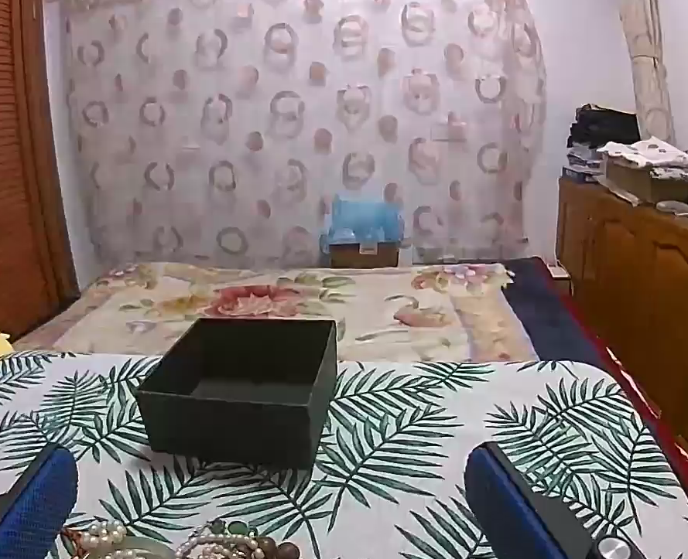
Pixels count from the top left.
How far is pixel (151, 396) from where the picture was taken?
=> Maybe 30.4 cm.
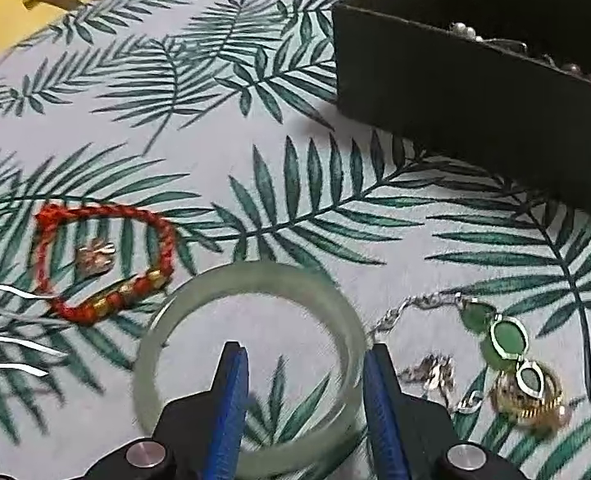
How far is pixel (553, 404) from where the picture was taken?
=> Maybe 12.8 cm.
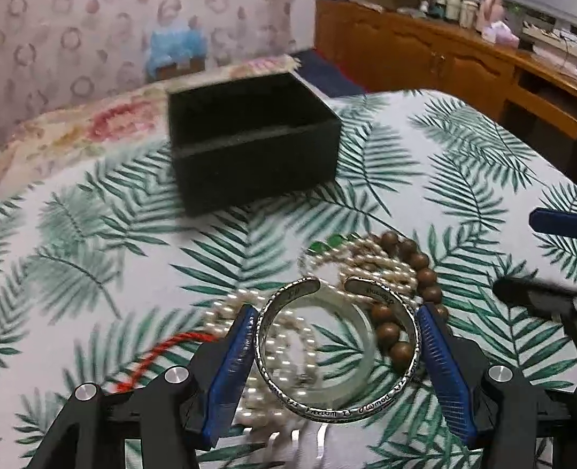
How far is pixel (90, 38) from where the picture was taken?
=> Maybe 143.0 cm.
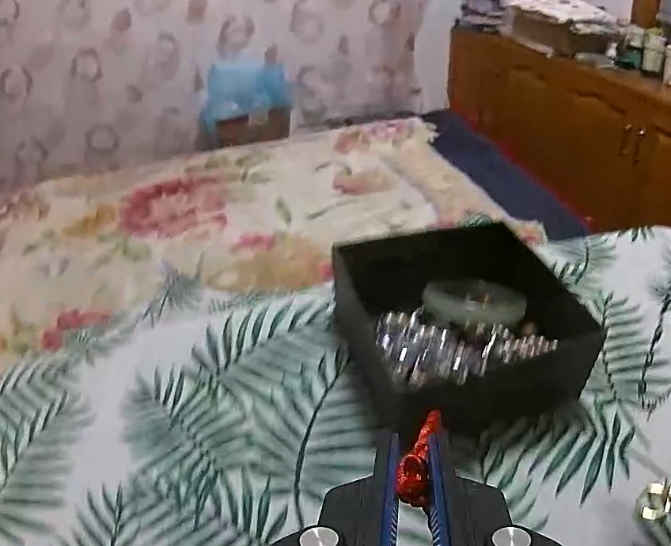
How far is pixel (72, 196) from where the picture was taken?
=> Maybe 117.0 cm.
